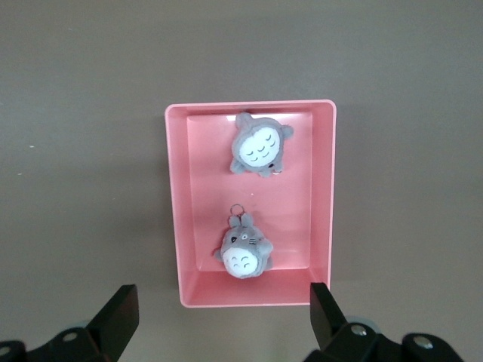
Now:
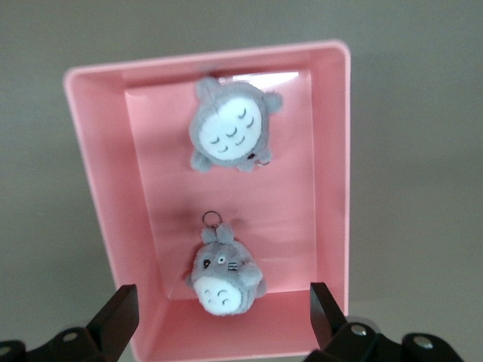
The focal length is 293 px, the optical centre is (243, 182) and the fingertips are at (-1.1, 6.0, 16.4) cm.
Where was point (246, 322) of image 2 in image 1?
[258, 285]
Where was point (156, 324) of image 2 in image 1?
[192, 284]
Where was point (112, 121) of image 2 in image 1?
[181, 136]
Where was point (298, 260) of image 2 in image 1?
[296, 245]
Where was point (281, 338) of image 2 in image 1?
[283, 295]
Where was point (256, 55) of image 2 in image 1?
[277, 103]
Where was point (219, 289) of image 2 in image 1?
[242, 256]
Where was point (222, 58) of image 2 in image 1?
[256, 104]
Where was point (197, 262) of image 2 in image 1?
[225, 240]
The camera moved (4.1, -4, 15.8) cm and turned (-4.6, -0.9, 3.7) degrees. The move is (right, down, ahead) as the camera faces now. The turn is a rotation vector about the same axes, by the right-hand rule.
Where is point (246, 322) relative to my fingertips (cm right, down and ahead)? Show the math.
In image 1: (258, 285)
Lens distortion: small
Without the rotation = (258, 285) rotated by (4.6, 0.9, -3.7) degrees = (268, 258)
Shift in y = 258 - 322 = -64 px
Pixels from centre = 258 - 182 = 76 px
Depth = (focal length * move down - pixels from centre * move ahead) / shift = (293 * (-4) - 76 * 15.8) / (-64) = (-1172 - 1200.8) / (-64) = -2372.8 / (-64) = 37.1 cm
Right of the camera: about 0.4 cm
Down from the camera: about 17.9 cm
Offset = (right, down, depth) - fingertips = (0.4, 17.9, 37.1) - (-1.1, 6.0, 16.4) = (1.5, 11.9, 20.7) cm
Between the fingers? no
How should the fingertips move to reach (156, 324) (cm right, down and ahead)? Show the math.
In image 1: (192, 284)
Lens distortion: small
Without the rotation = (192, 284) rotated by (4.6, 0.9, -3.7) degrees = (204, 261)
Shift in y = 261 - 324 = -63 px
Pixels from centre = 261 - 182 = 79 px
Depth = (focal length * move down - pixels from centre * move ahead) / shift = (293 * (-4) - 79 * 15.8) / (-63) = (-1172 - 1248.2) / (-63) = -2420.2 / (-63) = 38.4 cm
Right of the camera: about -11.5 cm
Down from the camera: about 18.9 cm
Offset = (right, down, depth) - fingertips = (-11.5, 18.9, 38.4) - (-1.1, 6.0, 16.4) = (-10.4, 12.9, 22.0) cm
Between the fingers? no
